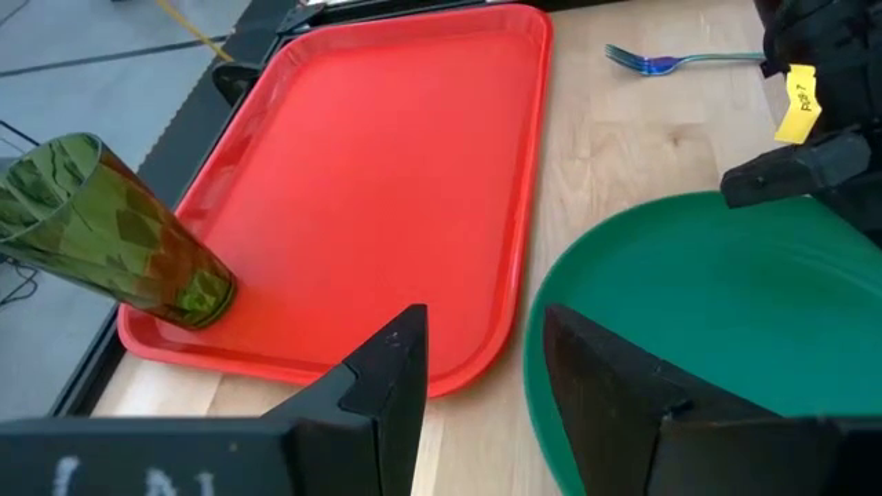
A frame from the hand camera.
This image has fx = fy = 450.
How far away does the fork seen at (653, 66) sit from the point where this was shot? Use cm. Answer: 41
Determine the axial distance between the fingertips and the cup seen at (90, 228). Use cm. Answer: 16
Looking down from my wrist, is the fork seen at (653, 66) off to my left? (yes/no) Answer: no
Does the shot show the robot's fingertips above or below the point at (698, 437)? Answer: above
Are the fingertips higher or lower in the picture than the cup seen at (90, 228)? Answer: lower
